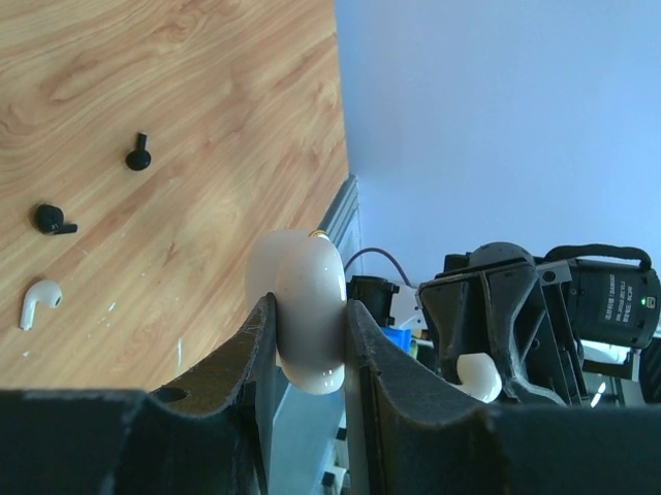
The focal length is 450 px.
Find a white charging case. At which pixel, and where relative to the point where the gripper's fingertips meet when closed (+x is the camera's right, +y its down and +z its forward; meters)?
(300,263), offset (-0.003, -0.014, -0.014)

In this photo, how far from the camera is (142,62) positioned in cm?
32.8

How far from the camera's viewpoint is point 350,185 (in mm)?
914

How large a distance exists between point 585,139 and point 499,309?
2.317 feet

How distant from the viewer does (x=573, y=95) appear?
72.4 cm

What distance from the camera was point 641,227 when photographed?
82.7 cm

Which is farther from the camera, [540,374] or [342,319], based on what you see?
[540,374]

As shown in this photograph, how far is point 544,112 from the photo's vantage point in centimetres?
75.3

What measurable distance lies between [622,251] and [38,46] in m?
0.387

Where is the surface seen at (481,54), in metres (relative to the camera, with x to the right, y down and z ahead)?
(0.242, -0.310, 0.722)

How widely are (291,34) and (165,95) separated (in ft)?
0.896

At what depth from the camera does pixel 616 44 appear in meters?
0.666

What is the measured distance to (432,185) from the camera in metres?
0.899

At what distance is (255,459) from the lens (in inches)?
3.00

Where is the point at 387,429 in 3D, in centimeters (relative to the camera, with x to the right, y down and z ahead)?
(0.8, 2.7, 6.6)

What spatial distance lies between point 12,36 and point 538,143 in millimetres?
772

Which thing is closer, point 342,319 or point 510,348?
point 342,319

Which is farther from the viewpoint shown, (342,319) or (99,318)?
(99,318)
